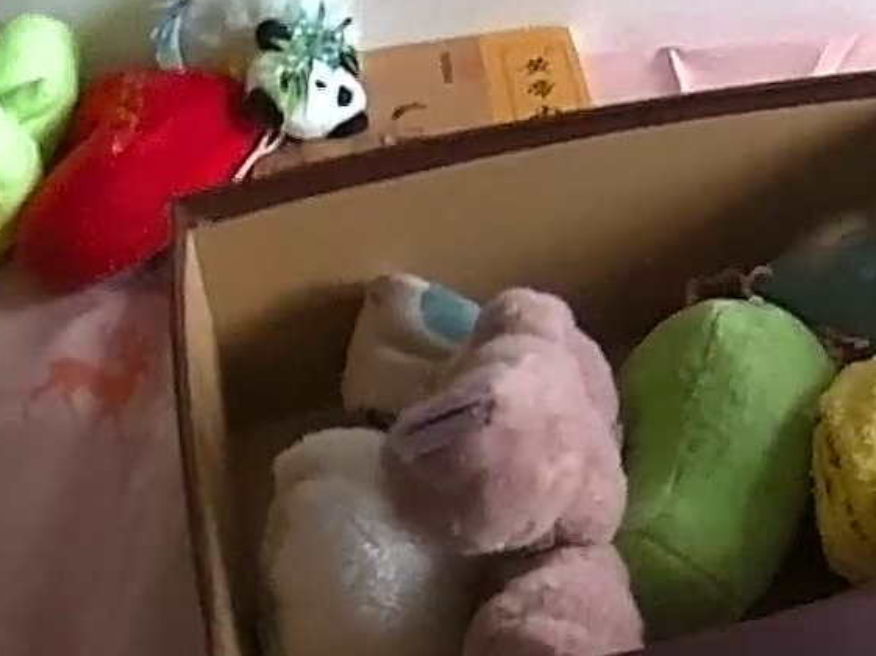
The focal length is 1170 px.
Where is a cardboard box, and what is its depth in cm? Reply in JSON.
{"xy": [606, 210], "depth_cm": 41.4}
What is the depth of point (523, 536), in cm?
25.2
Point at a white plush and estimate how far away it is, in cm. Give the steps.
Pixel: (363, 597)
Endpoints: (263, 554), (464, 554)
Apparent size = 464 - 263 = 201 px
Actual size ~ 5.7 cm
Depth = focal length * actual size / apparent size = 1170 * 5.7 / 201 = 33.2 cm
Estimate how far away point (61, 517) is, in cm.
46.6
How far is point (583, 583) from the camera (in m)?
0.269
